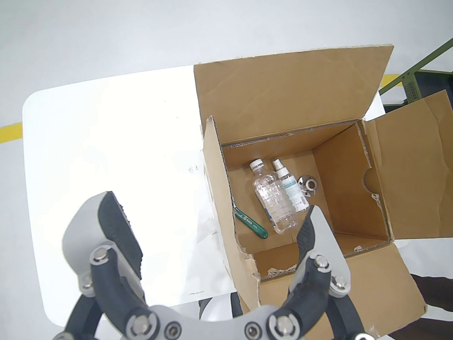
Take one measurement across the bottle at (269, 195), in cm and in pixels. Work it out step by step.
Actual span ≈ 5.9 cm
Edge pixels: (260, 201), (283, 189)
Apparent span = √((283 − 260)² + (201 − 189)²) = 26 px
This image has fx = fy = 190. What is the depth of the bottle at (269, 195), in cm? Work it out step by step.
Distance = focal length × actual span / apparent span = 190 × 5.9 / 26 = 43.1 cm
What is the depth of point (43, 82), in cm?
106.0
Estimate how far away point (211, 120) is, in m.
0.197
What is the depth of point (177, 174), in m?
0.473
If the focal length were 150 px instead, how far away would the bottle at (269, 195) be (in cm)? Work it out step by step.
Distance = focal length × actual span / apparent span = 150 × 5.9 / 26 = 34.0 cm
